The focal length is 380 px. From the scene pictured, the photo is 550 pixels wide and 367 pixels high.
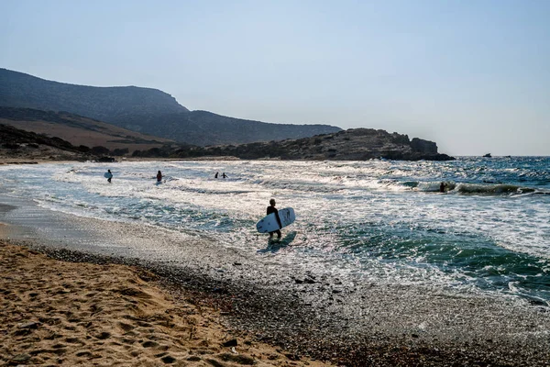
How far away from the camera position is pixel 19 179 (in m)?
37.4

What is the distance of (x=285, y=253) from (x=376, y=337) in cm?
612

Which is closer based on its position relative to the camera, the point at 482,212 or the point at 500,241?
the point at 500,241

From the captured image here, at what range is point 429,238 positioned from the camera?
13797 millimetres

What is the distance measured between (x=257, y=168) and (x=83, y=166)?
31.1 metres

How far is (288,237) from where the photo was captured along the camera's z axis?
14.6 metres

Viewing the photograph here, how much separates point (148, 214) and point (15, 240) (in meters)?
7.56

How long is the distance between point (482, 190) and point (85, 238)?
29.4 meters

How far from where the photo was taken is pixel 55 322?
18.2 ft

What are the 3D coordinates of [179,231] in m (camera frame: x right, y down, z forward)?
(-3.88, 1.95, 15.34)

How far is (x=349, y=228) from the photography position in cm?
1554

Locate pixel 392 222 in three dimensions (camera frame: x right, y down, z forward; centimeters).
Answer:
(528, 175, 1695)

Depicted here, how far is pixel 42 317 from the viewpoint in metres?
5.67

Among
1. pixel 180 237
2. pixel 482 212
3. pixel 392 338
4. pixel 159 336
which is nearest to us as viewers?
pixel 159 336

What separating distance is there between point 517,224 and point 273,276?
12.4 m

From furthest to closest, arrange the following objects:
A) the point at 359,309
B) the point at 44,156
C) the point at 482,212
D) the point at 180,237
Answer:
the point at 44,156, the point at 482,212, the point at 180,237, the point at 359,309

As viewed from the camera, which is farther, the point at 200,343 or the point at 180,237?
the point at 180,237

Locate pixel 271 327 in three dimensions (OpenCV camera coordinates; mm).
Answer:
(-55, 2456, 6480)

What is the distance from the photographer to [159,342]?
16.5ft

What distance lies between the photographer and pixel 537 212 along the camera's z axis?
19484mm

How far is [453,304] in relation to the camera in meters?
7.82

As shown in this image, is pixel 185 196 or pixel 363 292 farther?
pixel 185 196

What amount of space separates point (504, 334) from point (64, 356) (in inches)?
262
